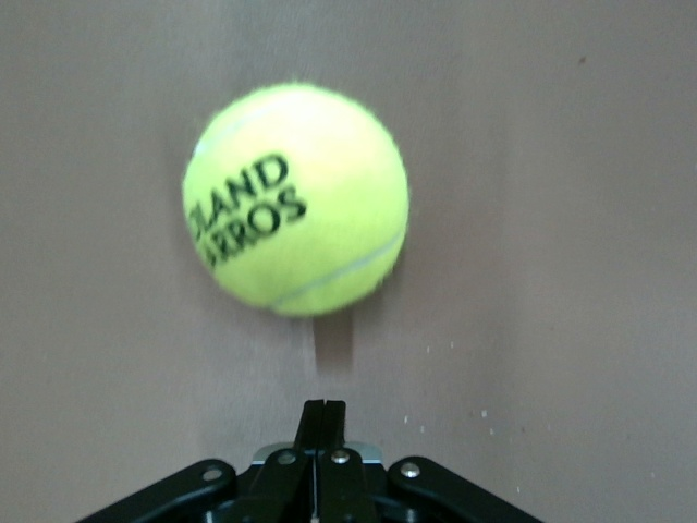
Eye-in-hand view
Comparing the point at 211,241 and the point at 583,75, the more distant object is the point at 583,75.
Comparing the point at 71,158 and the point at 546,302, the more distant object is the point at 546,302.
Comparing the point at 69,251 and the point at 542,388, the more distant object is the point at 542,388.
The point at 291,380 has a depth from the camera of 7.1 inches.
The direct distance between the point at 546,302 and the point at 211,241 works out to 5.6 inches.
